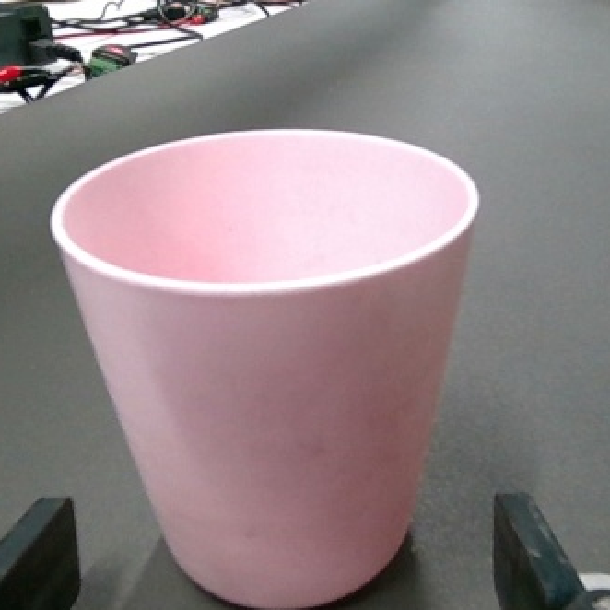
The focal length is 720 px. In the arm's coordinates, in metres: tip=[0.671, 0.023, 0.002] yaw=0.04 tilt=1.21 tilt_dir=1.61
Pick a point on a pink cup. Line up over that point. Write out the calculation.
Pink cup: at (269, 358)
Where the gripper would land: (289, 543)
Error right in the image: about 0.003 m
Error up in the image: about -0.032 m, ignoring height (the point only appears above the landing spot because of the viewpoint)
Image right, in the arm's axes = (cos(yaw), sin(yaw)) = (cos(0.04), sin(0.04)) = (0.999, 0.040)
Image up, in the arm's axes = (-sin(yaw), cos(yaw)) = (-0.040, 0.999)
Move = error right * image right + error up * image up = 0.003 * (0.999, 0.040) + (-0.032) * (-0.040, 0.999) = (0.004, -0.032) m
Target = tip + move = (0.671, 0.023) + (0.004, -0.032) = (0.675, -0.009) m
Length of the move = sqrt(0.004^2 + (-0.032)^2) = 0.032 m
Lined up already (within 0.02 m)? 0.032 >= 0.02, so no
